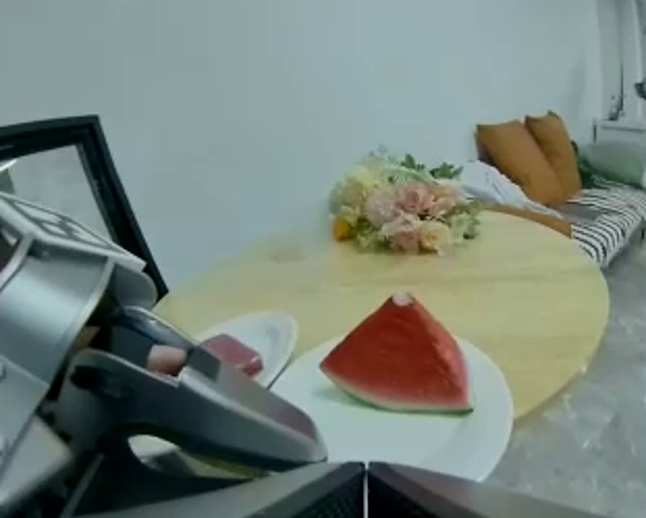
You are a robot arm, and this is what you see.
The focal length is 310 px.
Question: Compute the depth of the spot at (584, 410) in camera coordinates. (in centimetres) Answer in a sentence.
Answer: The spot at (584, 410) has a depth from the camera of 67.1 cm.

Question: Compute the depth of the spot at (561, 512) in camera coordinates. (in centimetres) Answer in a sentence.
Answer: The spot at (561, 512) has a depth from the camera of 4.6 cm.

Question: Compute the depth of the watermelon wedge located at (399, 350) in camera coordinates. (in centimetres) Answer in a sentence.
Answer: The watermelon wedge located at (399, 350) has a depth from the camera of 16.0 cm.

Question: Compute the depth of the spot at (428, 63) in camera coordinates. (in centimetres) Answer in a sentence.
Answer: The spot at (428, 63) has a depth from the camera of 119.7 cm.

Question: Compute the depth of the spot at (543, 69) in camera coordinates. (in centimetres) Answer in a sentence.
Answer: The spot at (543, 69) has a depth from the camera of 151.5 cm.

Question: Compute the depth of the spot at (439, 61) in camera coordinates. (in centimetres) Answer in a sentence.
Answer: The spot at (439, 61) has a depth from the camera of 121.1 cm.

